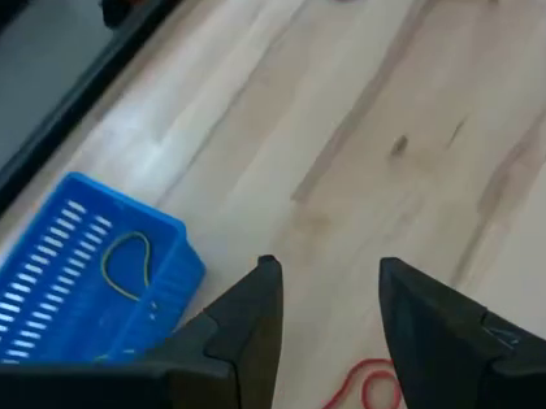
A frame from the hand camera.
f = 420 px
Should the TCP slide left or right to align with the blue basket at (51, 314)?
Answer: left
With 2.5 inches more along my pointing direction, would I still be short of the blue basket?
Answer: yes
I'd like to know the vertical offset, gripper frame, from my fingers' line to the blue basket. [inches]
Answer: 4.8 inches down
